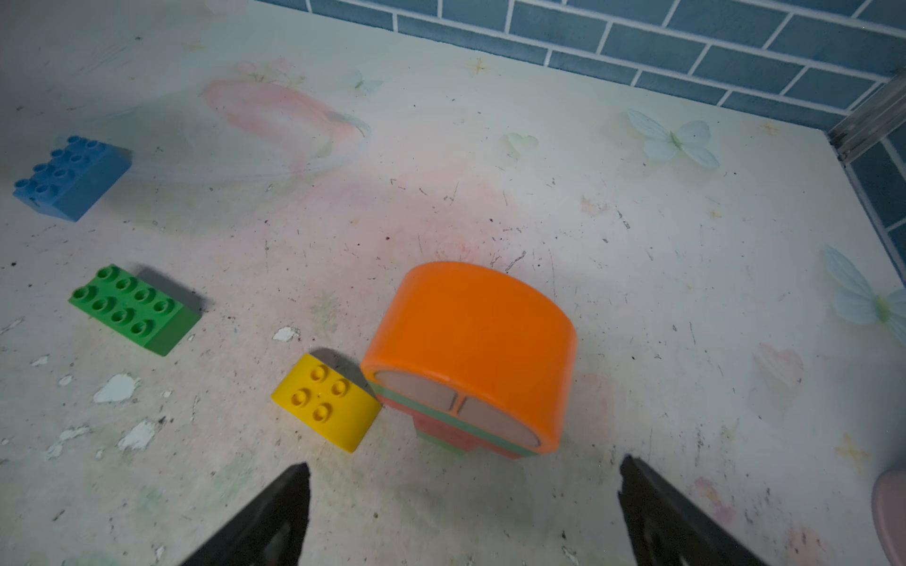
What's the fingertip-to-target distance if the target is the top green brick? 26.1 centimeters
